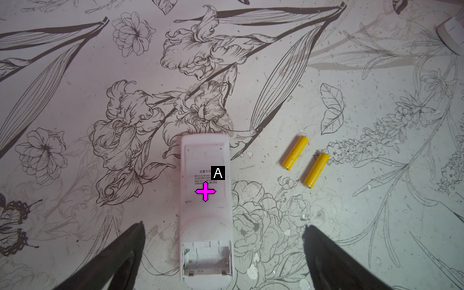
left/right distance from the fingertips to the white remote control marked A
17 mm to the left
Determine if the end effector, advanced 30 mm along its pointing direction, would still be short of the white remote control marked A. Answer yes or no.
Yes
